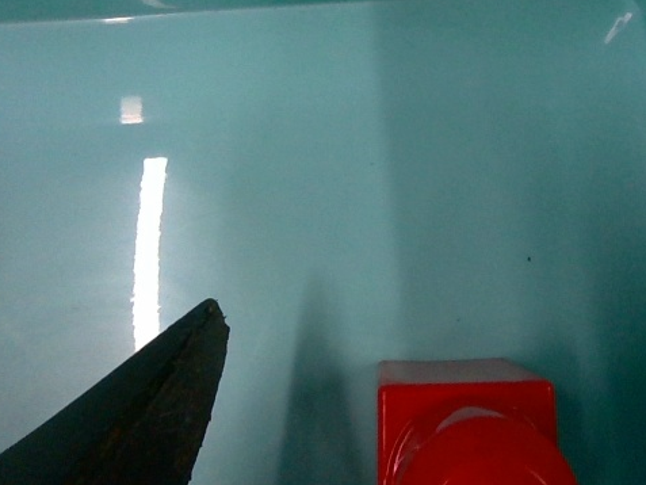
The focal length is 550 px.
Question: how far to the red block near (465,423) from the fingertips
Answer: 2.7 cm

